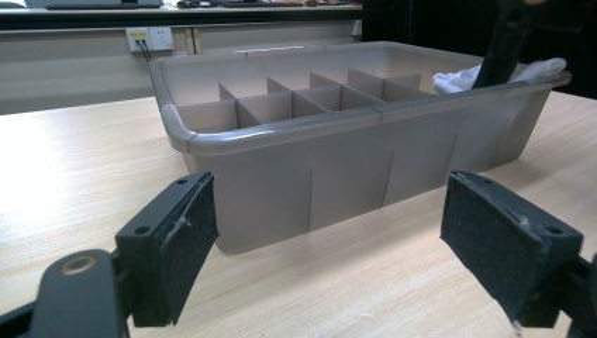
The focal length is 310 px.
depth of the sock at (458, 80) Roughly 27.4 cm
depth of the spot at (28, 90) Roughly 108.9 cm
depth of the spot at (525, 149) Roughly 30.0 cm
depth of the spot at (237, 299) Roughly 15.5 cm
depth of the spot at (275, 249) Roughly 18.4 cm
